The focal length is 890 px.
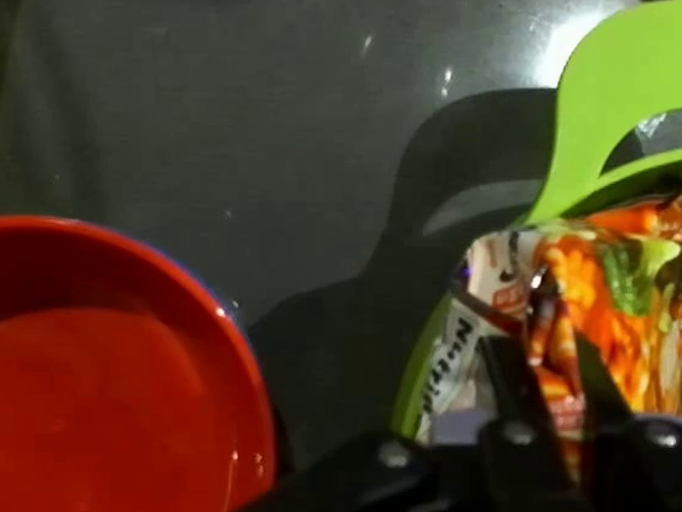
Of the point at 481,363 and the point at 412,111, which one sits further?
the point at 412,111

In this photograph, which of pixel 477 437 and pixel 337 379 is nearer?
pixel 477 437

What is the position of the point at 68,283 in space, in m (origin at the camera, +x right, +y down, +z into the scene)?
(-0.088, 0.009, 0.292)

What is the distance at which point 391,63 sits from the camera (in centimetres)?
31.0

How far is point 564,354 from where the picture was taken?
6.19 inches

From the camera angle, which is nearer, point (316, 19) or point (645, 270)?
point (645, 270)

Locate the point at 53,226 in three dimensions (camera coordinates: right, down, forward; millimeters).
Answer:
(-82, -8, 259)

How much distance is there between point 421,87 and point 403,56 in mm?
12

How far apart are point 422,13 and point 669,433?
8.49 inches

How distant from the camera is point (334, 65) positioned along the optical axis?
0.309 meters

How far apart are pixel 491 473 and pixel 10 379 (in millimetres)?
225

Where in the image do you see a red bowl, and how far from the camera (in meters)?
[25, 441], 0.300 meters

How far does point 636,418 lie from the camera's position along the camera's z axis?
132 millimetres

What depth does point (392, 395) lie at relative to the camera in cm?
31.4

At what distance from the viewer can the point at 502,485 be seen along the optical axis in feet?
0.355

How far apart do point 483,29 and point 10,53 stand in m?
0.159

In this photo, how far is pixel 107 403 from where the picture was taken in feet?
0.989

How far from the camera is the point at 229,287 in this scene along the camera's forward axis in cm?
31.0
